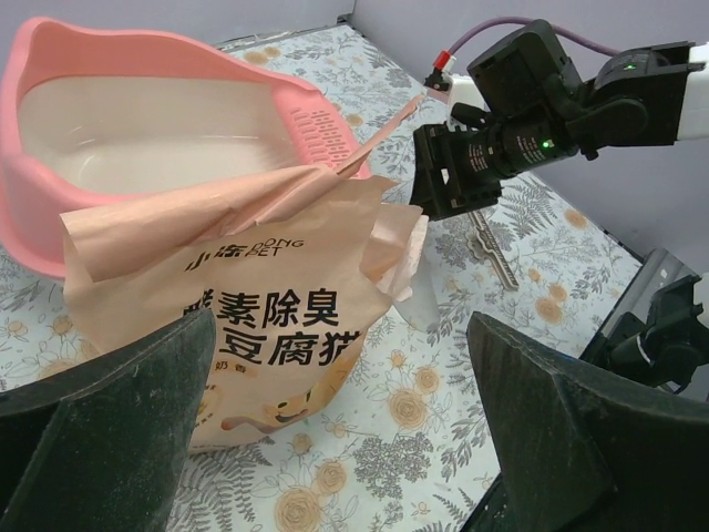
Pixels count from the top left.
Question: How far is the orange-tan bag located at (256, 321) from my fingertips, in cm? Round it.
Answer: The gap between the jaw tips and the orange-tan bag located at (256, 321) is about 11 cm.

